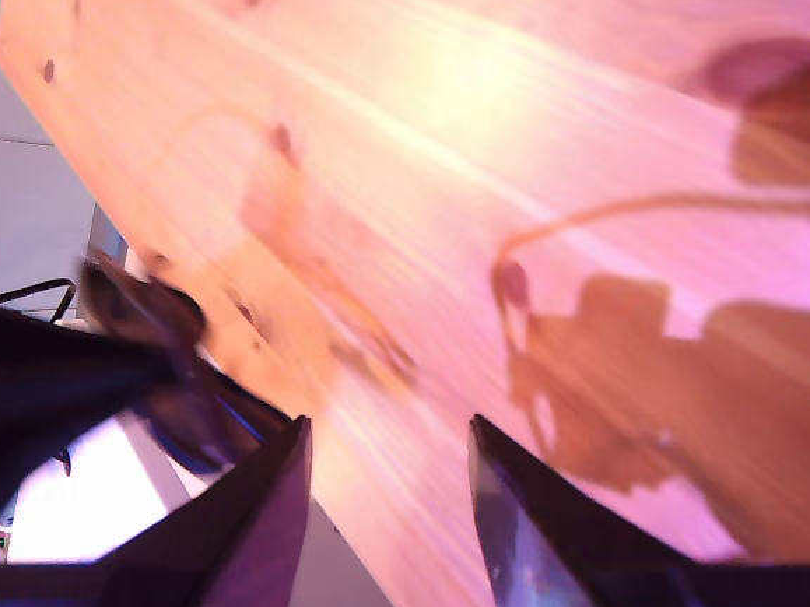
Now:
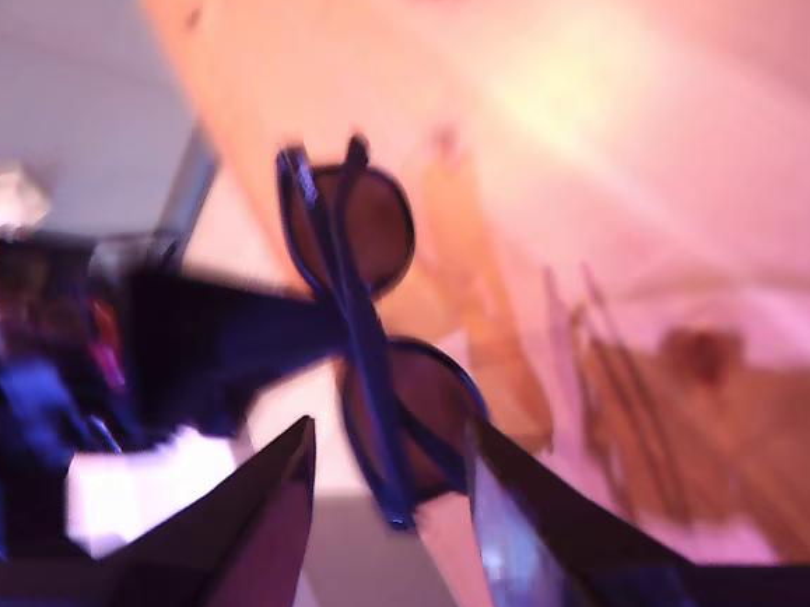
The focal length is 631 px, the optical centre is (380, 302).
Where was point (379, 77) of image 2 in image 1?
[218, 92]
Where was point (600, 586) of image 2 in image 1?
on the gripper
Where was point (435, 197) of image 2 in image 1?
[284, 195]
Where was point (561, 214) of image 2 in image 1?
[387, 186]
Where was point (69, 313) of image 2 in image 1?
moved
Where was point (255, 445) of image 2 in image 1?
[174, 475]
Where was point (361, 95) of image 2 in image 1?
[206, 113]
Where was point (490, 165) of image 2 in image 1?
[323, 155]
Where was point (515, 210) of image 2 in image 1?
[350, 191]
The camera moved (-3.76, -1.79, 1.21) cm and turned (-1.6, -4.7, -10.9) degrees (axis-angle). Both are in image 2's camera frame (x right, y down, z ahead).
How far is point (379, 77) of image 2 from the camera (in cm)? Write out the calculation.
Same point in image 1: (218, 92)
Lens distortion: small
With the camera's turn undone = (218, 92) rotated by (1.6, 4.7, 10.9) degrees = (314, 54)
Disparity in x = 314 - 379 = -65 px
Pixels from centre = 314 - 380 = -66 px
Depth = (focal length * move right - pixels from centre * move ahead) / disparity = (631 * (-3.76) - (-66) * 1.21) / (-65) = (-2372.56 - (-79.86)) / (-65) = -2292.7 / (-65) = 35.3 cm
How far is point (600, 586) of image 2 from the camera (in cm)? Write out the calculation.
Same point in image 1: it moves with the camera, so can't triangulate
Estimated depth: about 7.0 cm
